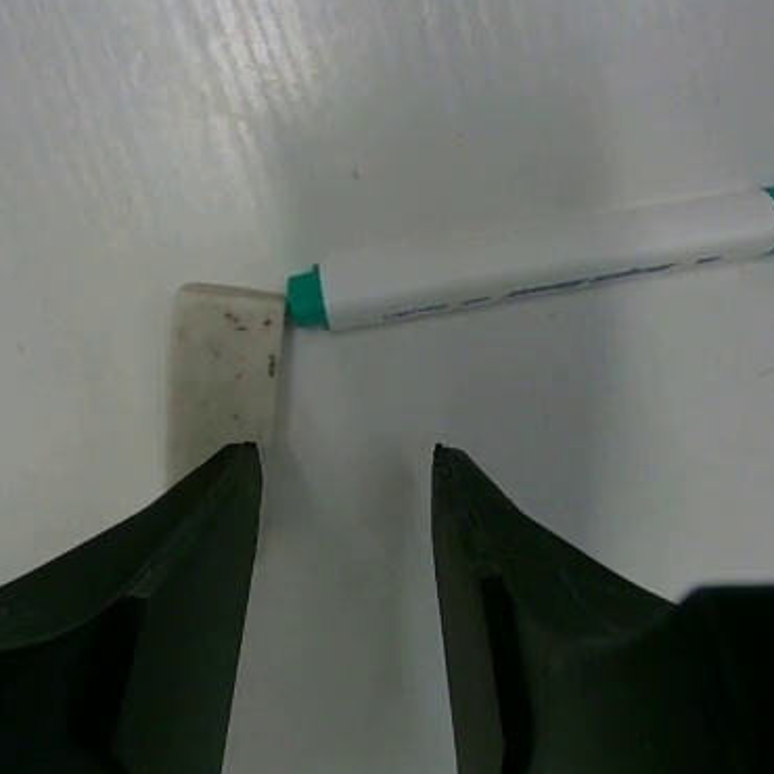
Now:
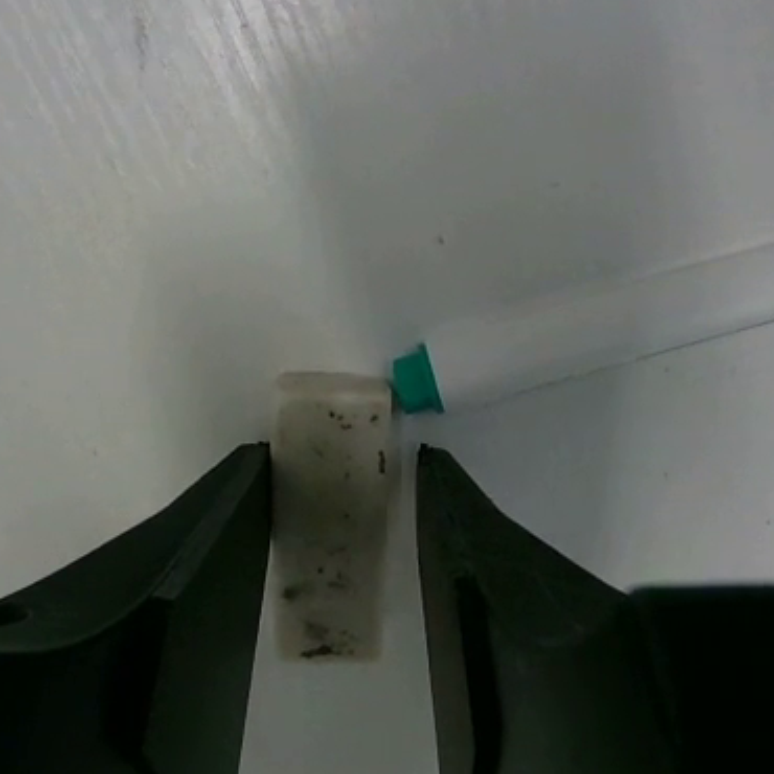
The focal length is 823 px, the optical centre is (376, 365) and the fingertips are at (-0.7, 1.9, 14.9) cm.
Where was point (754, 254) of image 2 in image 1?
[620, 213]
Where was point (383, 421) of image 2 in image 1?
[276, 326]
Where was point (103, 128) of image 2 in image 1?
[60, 43]
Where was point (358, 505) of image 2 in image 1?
[247, 406]
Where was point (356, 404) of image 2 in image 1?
[252, 308]
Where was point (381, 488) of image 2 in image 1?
[270, 391]
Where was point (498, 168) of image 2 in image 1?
[407, 113]
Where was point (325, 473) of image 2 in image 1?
[218, 374]
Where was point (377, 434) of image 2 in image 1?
[269, 337]
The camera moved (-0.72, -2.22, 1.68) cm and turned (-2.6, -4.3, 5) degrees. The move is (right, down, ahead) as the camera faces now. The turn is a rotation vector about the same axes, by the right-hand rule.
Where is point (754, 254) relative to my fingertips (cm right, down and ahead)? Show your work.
In image 1: (620, 213)
Lens distortion: small
With the camera's turn undone = (620, 213) rotated by (2.6, 4.3, -5) degrees = (675, 145)
Shift in y = 145 − 254 = -109 px
Pixels from centre = 145 − 365 = -220 px
Depth = (focal length × move down − pixels from centre × move ahead) / shift = (823 × (-2.22) − (-220) × 1.68) / (-109) = (-1827.06 − (-369.6)) / (-109) = -1457.46 / (-109) = 13.4 cm
Right of the camera = (x − centre x) × depth / focal length = (754 − 376) × 13.4 / 823 = 6.2 cm
Down from the camera = (y − centre y) × depth / focal length = (254 − 365) × 13.4 / 823 = -1.8 cm
From the fingertips = (right, down, depth) − fingertips = (6.2, -1.8, 13.4) − (-0.7, 1.9, 14.9) = (6.9, -3.7, -1.5) cm
Would closing now pinch that exact spot? no
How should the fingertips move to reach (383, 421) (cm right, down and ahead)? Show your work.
In image 1: (276, 326)
Lens distortion: small
With the camera's turn undone = (276, 326) rotated by (2.6, 4.3, -5) degrees = (333, 295)
Shift in y = 295 − 421 = -126 px
Pixels from centre = 295 − 365 = -70 px
Depth = (focal length × move down − pixels from centre × move ahead) / shift = (823 × (-2.22) − (-70) × 1.68) / (-126) = (-1827.06 − (-117.6)) / (-126) = -1709.46 / (-126) = 13.6 cm
Right of the camera = (x − centre x) × depth / focal length = (383 − 376) × 13.6 / 823 = 0.1 cm
Down from the camera = (y − centre y) × depth / focal length = (421 − 365) × 13.6 / 823 = 0.9 cm
From the fingertips = (right, down, depth) − fingertips = (0.1, 0.9, 13.6) − (-0.7, 1.9, 14.9) = (0.8, -1.0, -1.3) cm
Would closing now pinch that exact spot? maybe
